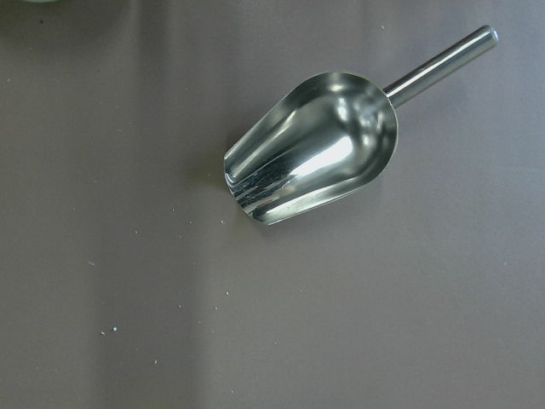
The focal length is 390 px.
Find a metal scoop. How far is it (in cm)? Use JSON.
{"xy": [315, 170], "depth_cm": 32.5}
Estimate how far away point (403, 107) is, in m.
0.355
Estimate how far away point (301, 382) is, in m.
0.351
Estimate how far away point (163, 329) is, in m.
0.346
